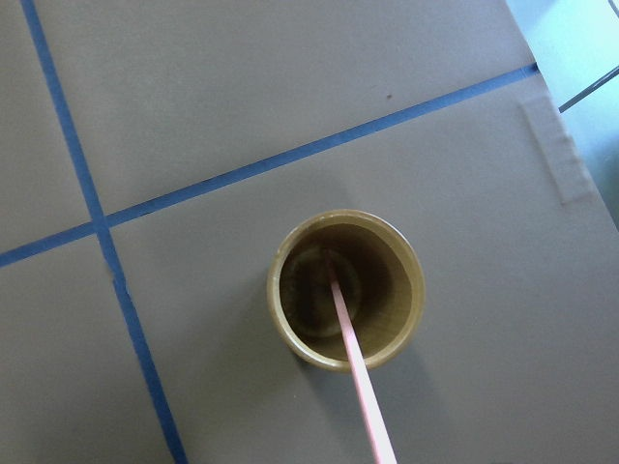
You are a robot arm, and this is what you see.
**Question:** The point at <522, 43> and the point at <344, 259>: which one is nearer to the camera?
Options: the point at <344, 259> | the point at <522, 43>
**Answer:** the point at <344, 259>

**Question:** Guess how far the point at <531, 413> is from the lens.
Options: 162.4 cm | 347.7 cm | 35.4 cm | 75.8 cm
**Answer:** 35.4 cm

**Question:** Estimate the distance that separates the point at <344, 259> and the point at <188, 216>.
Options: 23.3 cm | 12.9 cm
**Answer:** 12.9 cm

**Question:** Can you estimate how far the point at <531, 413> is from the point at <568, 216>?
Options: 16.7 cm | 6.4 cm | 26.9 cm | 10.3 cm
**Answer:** 16.7 cm

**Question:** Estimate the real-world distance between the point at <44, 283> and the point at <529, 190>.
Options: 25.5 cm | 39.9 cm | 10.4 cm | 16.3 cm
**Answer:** 39.9 cm

